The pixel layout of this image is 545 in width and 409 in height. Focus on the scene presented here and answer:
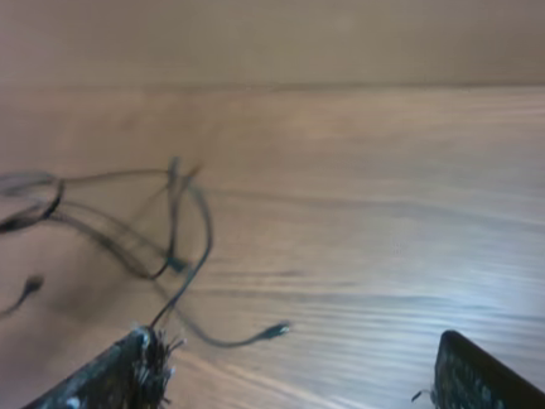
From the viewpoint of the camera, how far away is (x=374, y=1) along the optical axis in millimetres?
399

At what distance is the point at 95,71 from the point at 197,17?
29.4cm

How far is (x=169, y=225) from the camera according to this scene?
58.2 centimetres

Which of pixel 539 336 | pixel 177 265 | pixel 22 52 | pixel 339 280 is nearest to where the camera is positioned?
pixel 539 336

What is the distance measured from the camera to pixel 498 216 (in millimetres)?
411

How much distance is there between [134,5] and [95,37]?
4.93 inches

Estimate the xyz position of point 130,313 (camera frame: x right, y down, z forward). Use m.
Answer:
(-0.186, 0.144, 0.559)

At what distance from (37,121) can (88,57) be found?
0.204 meters

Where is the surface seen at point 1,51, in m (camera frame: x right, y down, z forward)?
(-0.465, -0.265, 0.738)

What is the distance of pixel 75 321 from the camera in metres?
0.592

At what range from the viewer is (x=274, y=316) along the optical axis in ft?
1.562

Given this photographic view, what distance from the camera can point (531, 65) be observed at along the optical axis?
413mm

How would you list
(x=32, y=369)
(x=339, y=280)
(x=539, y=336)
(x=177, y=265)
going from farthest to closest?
(x=32, y=369) → (x=177, y=265) → (x=339, y=280) → (x=539, y=336)

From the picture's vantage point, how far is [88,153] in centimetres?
70.2

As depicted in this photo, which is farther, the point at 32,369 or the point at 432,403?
the point at 32,369

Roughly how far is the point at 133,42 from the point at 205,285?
357 millimetres

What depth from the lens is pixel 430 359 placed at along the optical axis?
395 millimetres

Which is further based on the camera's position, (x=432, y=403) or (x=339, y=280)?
(x=339, y=280)

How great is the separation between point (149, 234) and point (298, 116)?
265 mm

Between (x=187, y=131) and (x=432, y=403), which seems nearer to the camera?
(x=432, y=403)

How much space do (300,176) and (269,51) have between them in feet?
0.543

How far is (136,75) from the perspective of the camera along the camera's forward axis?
683 mm

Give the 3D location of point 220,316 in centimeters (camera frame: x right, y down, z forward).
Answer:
(-6.2, 13.5, 50.4)
